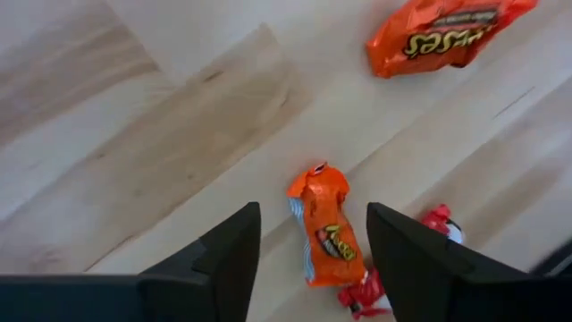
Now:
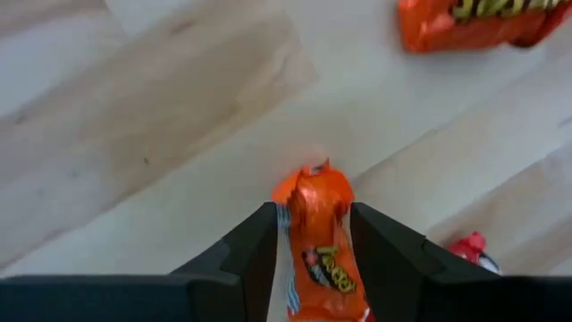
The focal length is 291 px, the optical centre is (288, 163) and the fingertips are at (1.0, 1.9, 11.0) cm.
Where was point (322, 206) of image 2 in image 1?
[326, 196]
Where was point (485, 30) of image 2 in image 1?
[429, 61]
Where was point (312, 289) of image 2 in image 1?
[324, 259]
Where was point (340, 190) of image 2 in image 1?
[338, 183]
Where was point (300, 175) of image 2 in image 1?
[308, 175]
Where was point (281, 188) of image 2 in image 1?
[293, 186]
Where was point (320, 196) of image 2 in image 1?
[324, 189]
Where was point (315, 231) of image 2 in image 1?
[324, 215]
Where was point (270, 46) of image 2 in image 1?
[276, 82]
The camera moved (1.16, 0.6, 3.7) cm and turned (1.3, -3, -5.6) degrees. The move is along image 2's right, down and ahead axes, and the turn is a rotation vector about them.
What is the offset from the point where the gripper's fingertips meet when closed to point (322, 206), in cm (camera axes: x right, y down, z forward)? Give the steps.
Same point in image 1: (326, 196)
Lens distortion: small
With the camera's turn undone = (326, 196) rotated by (-1.3, 3, 5.6) degrees = (338, 207)
Disparity in x = 338 - 322 = 16 px
Pixels from centre = 338 - 288 = 50 px
Depth = (focal length * move right - pixels from centre * move ahead) / disparity = (291 * 1.16 - 50 * 3.7) / 16 = (337.56 - 185) / 16 = 152.56 / 16 = 9.5 cm
Right of the camera = (x - centre x) * depth / focal length = (322 - 288) * 9.5 / 291 = 1.1 cm
Down from the camera = (y - centre y) * depth / focal length = (206 - 163) * 9.5 / 291 = 1.4 cm
From the fingertips = (right, down, depth) - fingertips = (1.1, 1.4, 9.5) - (1.0, 1.9, 11.0) = (0.1, -0.5, -1.5) cm
Is that point where the fingertips would close? yes
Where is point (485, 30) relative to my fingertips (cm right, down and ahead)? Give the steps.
Same point in image 1: (429, 61)
Lens distortion: small
With the camera's turn undone = (429, 61) rotated by (-1.3, 3, 5.6) degrees = (456, 81)
Disparity in y = 81 - 30 = 51 px
Pixels from centre = 81 - 163 = -82 px
Depth = (focal length * move down - pixels from centre * move ahead) / disparity = (291 * 0.6 - (-82) * 3.7) / 51 = (174.6 - (-303.4)) / 51 = 478 / 51 = 9.4 cm
Right of the camera: about 6.5 cm
Down from the camera: about -4.3 cm
From the fingertips = (right, down, depth) - fingertips = (6.5, -4.3, 9.4) - (1.0, 1.9, 11.0) = (5.5, -6.2, -1.6) cm
Is that point where the fingertips would close? no
